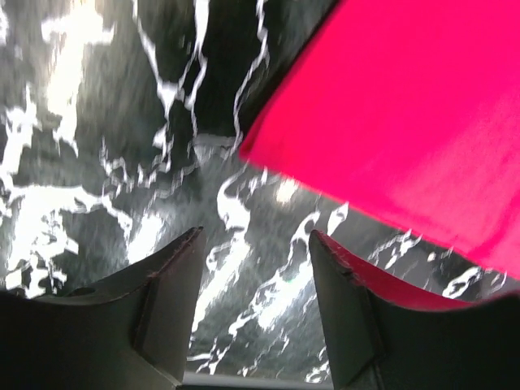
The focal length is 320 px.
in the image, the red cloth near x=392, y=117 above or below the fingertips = above
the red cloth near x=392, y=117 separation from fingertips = 87 mm
